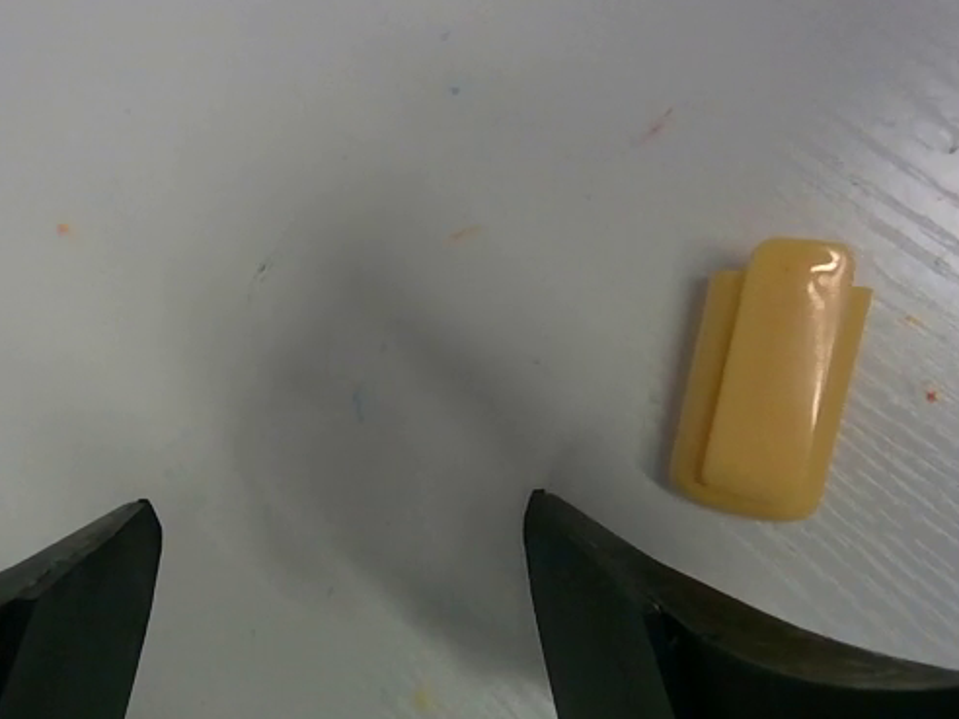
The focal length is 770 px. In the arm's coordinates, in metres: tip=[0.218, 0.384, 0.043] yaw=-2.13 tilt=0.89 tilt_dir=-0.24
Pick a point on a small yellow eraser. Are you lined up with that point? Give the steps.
Small yellow eraser: pixel (786, 318)
Spot straight below the gripper: (372, 503)
Gap right in the picture ≈ 0.076 m
Gap up in the picture ≈ 0.035 m
Picture right, in the arm's axes = (cos(yaw), sin(yaw)) = (cos(-2.13), sin(-2.13)) = (-0.531, -0.848)
Picture up, in the arm's axes = (-sin(yaw), cos(yaw)) = (0.848, -0.531)
Move = gap right × picture right + gap up × picture up = 0.076 × (-0.531, -0.848) + 0.035 × (0.848, -0.531) = (-0.011, -0.083) m
Goal = tip + move = (0.218, 0.384) + (-0.011, -0.083) = (0.207, 0.301) m
Distance to move = √((-0.011)² + (-0.083)²) = 0.084 m
Lined up (within 0.02 m)? 0.084 ≥ 0.02, so no
